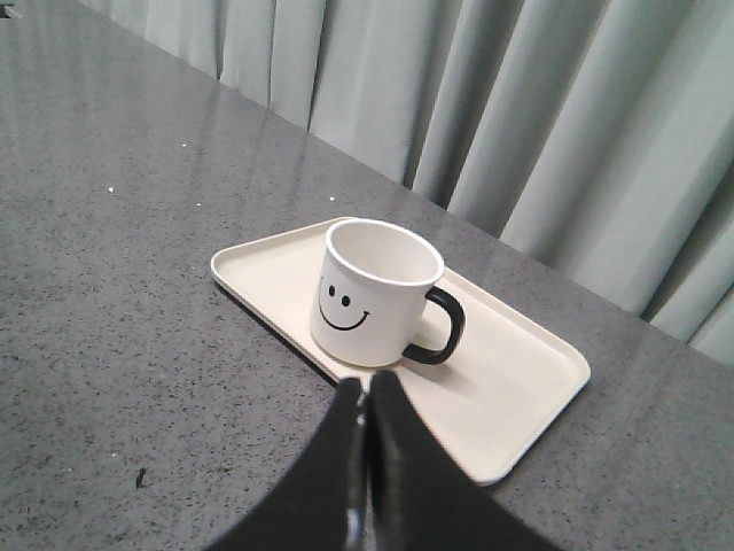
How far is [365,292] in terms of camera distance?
394 millimetres

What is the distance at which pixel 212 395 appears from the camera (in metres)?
0.381

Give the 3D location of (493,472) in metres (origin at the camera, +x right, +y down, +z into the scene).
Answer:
(0.087, 0.140, 0.379)

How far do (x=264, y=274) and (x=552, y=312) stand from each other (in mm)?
300

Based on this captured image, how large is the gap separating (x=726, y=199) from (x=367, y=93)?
1.486 ft

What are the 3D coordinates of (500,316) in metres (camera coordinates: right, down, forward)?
(0.133, 0.053, 0.551)

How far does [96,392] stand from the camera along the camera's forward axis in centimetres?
36.0

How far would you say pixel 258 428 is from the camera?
1.205 ft

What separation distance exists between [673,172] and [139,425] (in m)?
0.536

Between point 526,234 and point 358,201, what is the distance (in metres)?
0.213

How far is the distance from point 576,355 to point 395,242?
7.74 inches

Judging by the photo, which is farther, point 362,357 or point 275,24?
point 275,24

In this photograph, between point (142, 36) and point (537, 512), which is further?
point (142, 36)

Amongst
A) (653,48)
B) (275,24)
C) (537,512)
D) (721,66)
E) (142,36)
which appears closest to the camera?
(537,512)

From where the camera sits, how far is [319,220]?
638 mm

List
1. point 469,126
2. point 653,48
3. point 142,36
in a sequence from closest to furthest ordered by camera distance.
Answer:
point 653,48 < point 469,126 < point 142,36

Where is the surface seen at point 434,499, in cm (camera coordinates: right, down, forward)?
(0.9, 2.9, 7.0)

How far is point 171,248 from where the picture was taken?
1.697ft

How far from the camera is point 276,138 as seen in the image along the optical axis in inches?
32.39

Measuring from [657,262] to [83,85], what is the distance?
77.9 cm

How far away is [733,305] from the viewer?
573 millimetres

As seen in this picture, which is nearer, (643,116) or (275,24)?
(643,116)

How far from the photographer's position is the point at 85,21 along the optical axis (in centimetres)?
110.5
